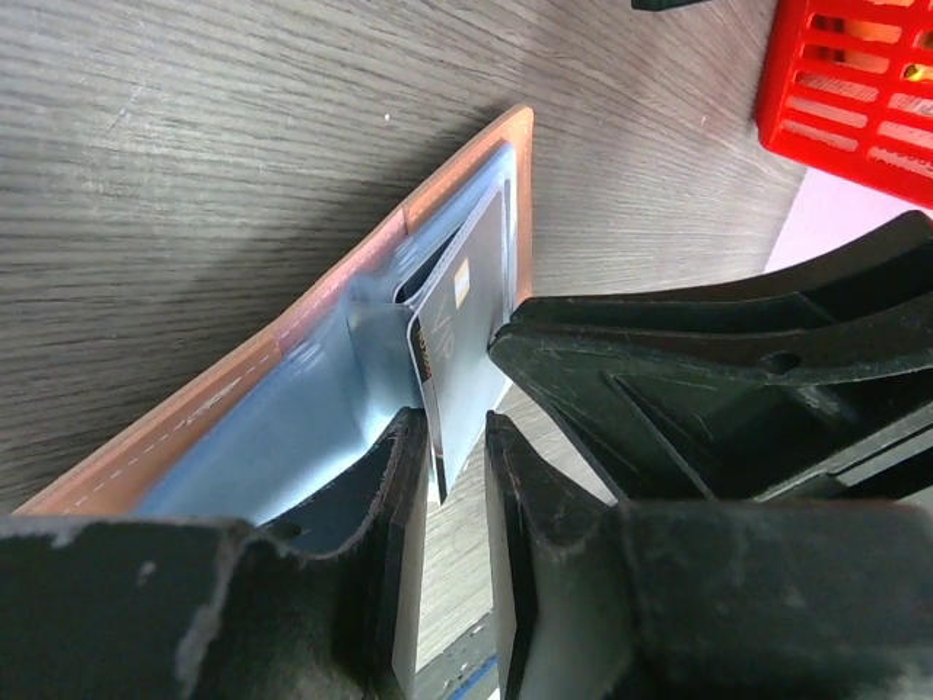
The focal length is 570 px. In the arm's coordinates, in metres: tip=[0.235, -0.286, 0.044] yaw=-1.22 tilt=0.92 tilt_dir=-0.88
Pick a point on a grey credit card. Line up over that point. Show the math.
Grey credit card: pixel (461, 305)
Spot straight below the gripper: (428, 408)
Offset right in the image ≈ 0.021 m
Offset up in the image ≈ 0.020 m
Image right, in the arm's axes = (cos(yaw), sin(yaw)) = (cos(-1.22), sin(-1.22)) = (0.344, -0.939)
Image up, in the arm's axes = (-sin(yaw), cos(yaw)) = (0.939, 0.344)
Move = offset right × image right + offset up × image up = 0.021 × (0.344, -0.939) + 0.020 × (0.939, 0.344) = (0.026, -0.013) m
Goal = tip + move = (0.235, -0.286) + (0.026, -0.013) = (0.261, -0.299) m
Distance to move = √(0.026² + (-0.013)²) = 0.029 m
Already lined up (within 0.02 m)? 0.029 ≥ 0.02, so no
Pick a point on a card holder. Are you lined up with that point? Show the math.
Card holder: pixel (325, 404)
Spot straight below the gripper: (428, 408)
Offset right in the image ≈ -0.023 m
Offset up in the image ≈ 0.010 m
Image right, in the arm's axes = (cos(yaw), sin(yaw)) = (cos(-1.22), sin(-1.22)) = (0.344, -0.939)
Image up, in the arm's axes = (-sin(yaw), cos(yaw)) = (0.939, 0.344)
Move = offset right × image right + offset up × image up = -0.023 × (0.344, -0.939) + 0.010 × (0.939, 0.344) = (0.001, 0.025) m
Goal = tip + move = (0.235, -0.286) + (0.001, 0.025) = (0.236, -0.261) m
Distance to move = √(0.001² + 0.025²) = 0.025 m
Lined up (within 0.02 m)? 0.025 ≥ 0.02, so no
